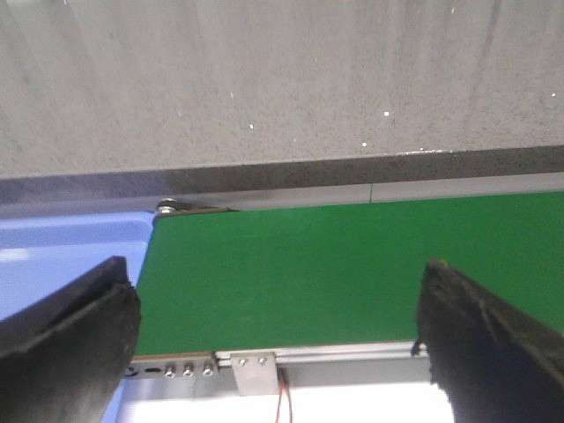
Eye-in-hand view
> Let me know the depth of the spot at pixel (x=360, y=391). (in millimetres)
roughly 369 mm
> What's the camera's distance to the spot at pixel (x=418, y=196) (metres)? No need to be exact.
roughly 0.47 m
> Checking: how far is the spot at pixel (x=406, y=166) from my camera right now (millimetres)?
roughly 463 mm
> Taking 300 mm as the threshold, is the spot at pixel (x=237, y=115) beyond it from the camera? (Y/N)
Y
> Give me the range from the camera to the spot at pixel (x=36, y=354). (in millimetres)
roughly 68 mm
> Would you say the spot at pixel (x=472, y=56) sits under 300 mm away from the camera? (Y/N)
N
